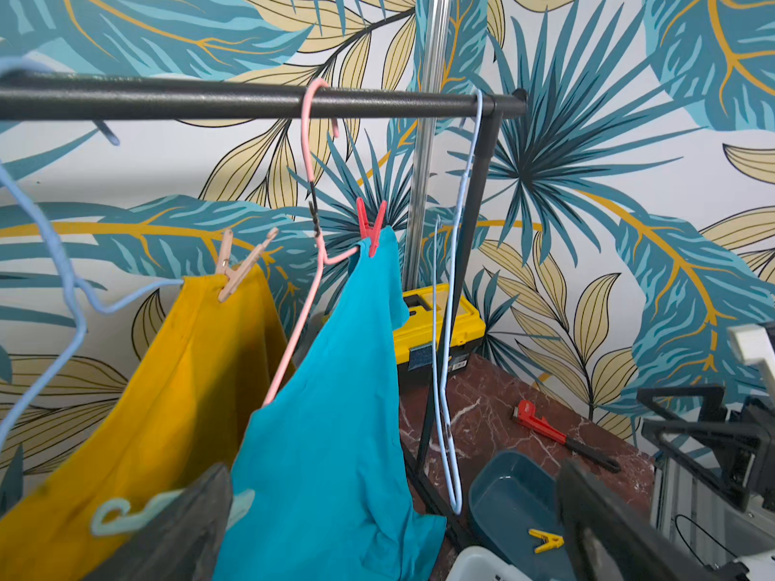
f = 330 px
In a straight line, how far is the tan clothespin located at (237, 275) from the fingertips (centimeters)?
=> The fingertips are 24.2 cm from the tan clothespin located at (237, 275).
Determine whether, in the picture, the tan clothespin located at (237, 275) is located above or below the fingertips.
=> The tan clothespin located at (237, 275) appears above the fingertips in the picture.
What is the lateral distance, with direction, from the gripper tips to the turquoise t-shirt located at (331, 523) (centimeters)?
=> 6.9 cm left, roughly.
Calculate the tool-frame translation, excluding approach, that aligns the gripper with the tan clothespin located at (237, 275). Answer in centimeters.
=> To line the gripper up with the tan clothespin located at (237, 275) in its own frame, it should move 13.7 cm left and 3.0 cm down.
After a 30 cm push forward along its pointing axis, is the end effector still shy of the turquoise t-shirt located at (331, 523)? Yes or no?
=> no
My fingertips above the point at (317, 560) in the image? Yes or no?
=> Yes.
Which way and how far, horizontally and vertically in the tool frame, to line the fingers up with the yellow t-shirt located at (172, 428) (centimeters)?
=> To line the gripper up with the yellow t-shirt located at (172, 428) in its own frame, it should move 14.0 cm left and 7.9 cm down.
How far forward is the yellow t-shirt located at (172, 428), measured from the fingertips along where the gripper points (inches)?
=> Around 3.3 in forward.
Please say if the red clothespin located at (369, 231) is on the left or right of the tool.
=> Should be left.
